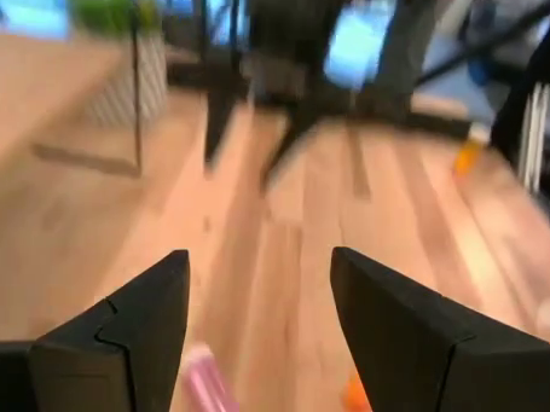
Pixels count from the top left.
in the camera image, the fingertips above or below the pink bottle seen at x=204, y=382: above
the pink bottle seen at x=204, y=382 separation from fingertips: 21 cm
